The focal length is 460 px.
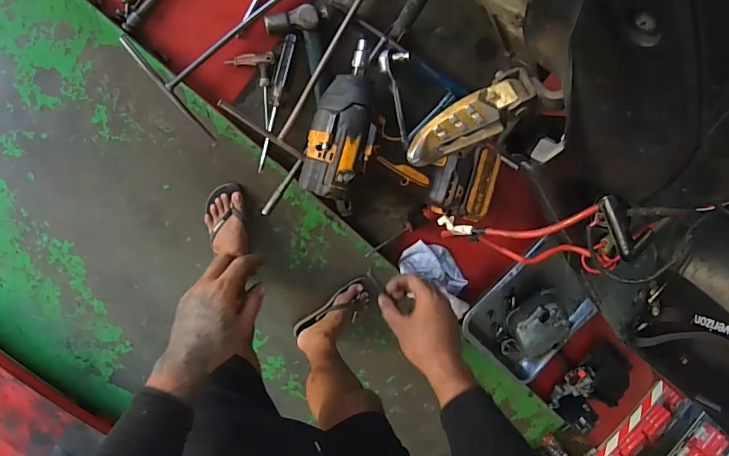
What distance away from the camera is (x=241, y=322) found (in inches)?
19.18

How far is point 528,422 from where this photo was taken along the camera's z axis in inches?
70.57

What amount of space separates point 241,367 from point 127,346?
721mm

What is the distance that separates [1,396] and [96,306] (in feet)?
1.387

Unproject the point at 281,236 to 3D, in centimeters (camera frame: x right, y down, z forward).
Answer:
(-22.1, 2.3, 120.9)

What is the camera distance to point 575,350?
0.951 m

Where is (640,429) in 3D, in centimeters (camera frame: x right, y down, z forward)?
(122.0, 86.2, 158.0)

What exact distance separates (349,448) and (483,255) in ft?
1.400

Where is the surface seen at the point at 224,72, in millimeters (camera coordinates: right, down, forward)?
(-185, -210, 570)

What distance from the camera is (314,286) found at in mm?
1304

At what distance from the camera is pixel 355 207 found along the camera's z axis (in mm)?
694

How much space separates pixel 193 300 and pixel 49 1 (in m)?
0.931

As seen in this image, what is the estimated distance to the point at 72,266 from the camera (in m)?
1.049

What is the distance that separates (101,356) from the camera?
116.2 centimetres

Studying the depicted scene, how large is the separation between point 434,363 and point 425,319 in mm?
56

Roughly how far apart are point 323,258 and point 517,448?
35.39 inches

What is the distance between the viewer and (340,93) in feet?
1.765

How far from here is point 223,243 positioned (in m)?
1.112
